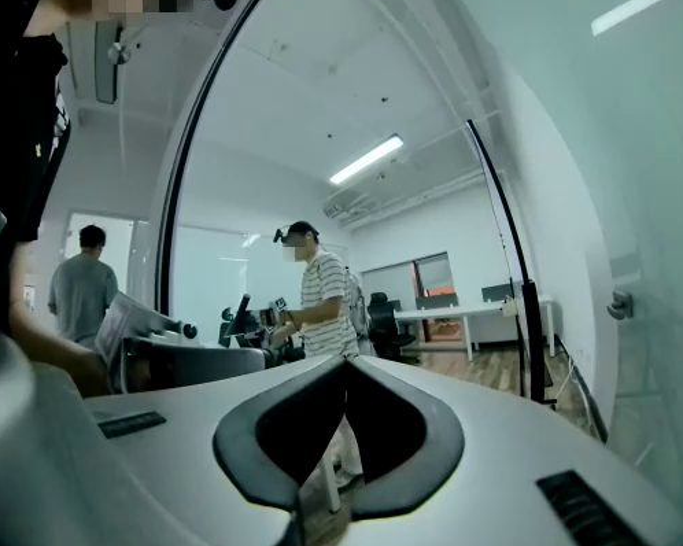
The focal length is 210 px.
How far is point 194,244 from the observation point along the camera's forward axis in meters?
2.612

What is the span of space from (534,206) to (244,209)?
173.26 inches

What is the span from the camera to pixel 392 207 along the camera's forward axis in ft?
12.744

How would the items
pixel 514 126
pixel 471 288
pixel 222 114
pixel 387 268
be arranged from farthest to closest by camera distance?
pixel 387 268, pixel 471 288, pixel 222 114, pixel 514 126

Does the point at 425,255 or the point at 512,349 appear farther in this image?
the point at 425,255

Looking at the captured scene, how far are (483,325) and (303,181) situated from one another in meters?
4.353

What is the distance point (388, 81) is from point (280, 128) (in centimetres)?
173.9

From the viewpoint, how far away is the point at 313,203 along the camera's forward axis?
14.039ft

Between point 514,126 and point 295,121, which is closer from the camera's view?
point 514,126

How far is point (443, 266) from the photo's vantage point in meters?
3.483

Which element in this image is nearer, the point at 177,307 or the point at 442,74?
the point at 442,74

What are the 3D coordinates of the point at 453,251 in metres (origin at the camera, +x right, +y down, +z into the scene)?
(1.919, -0.338, 3.265)

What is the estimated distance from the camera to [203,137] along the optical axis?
2.605 m

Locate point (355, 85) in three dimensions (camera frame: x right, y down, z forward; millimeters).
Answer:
(159, -2299, 1954)

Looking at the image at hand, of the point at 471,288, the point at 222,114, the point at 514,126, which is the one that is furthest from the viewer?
the point at 471,288

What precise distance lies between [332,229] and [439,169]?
2.586 meters

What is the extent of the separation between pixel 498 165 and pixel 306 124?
10.345ft

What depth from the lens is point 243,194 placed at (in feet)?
10.502

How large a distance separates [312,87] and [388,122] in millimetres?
1286

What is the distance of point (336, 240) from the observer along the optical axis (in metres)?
4.643

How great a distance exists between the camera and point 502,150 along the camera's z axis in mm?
2486

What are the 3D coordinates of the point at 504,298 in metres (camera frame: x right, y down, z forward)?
(2.363, 0.426, 2.559)

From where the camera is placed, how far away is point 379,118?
2.483 metres
